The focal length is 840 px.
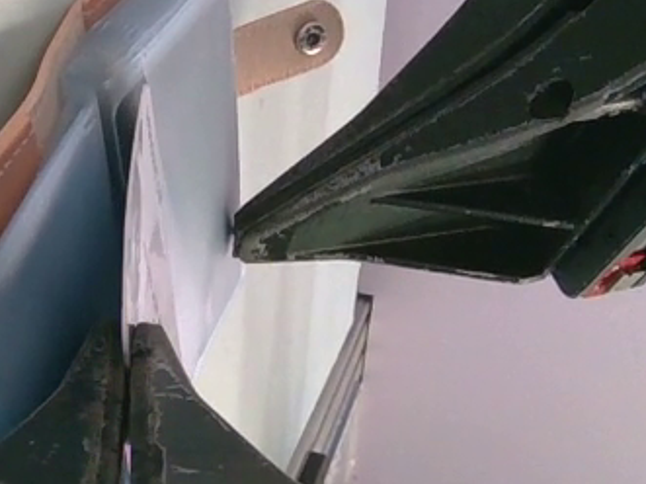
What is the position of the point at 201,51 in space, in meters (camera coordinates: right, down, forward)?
(-0.027, -0.041, 0.181)

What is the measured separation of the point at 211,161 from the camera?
0.643 ft

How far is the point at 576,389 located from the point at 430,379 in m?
0.112

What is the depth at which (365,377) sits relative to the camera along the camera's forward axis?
0.763m

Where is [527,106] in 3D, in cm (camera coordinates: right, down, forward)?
(4.1, -2.8, 18.8)

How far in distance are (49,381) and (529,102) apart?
0.116 meters

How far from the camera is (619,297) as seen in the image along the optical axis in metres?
0.696

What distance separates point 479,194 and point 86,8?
0.106m

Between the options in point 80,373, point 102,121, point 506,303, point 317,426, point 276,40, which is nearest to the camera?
point 80,373

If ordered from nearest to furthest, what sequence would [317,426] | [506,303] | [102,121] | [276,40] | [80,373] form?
[80,373] → [102,121] → [276,40] → [317,426] → [506,303]

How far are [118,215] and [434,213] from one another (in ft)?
0.313

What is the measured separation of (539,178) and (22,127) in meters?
0.134

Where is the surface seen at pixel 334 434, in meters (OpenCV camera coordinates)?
(0.005, 0.134, 0.600)

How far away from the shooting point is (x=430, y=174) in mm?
203

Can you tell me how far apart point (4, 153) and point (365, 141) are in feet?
0.322

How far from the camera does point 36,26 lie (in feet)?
0.476

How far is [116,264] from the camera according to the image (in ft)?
0.498

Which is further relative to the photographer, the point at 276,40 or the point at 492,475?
the point at 492,475

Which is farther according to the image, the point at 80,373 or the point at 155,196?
the point at 155,196

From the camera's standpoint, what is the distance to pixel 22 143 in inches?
5.16

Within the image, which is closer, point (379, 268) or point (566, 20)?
point (566, 20)

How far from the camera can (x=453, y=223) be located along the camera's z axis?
0.228 meters

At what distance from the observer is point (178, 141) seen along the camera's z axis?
17.3 cm
